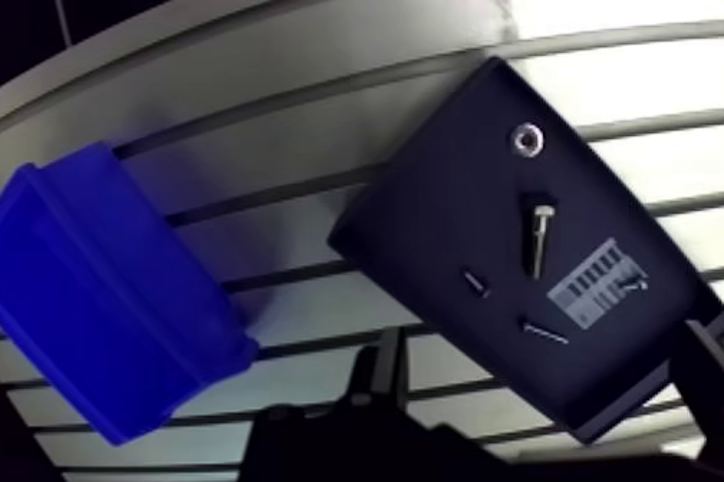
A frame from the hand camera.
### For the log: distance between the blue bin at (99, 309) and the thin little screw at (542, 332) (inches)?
11.6 in.

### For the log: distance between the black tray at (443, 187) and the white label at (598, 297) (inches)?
4.4 in.

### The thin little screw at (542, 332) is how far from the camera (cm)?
32.0 cm.

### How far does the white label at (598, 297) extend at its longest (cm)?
5.0 cm.

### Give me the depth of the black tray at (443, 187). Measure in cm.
28.9 cm.

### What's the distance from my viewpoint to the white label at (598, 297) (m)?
0.314 m.

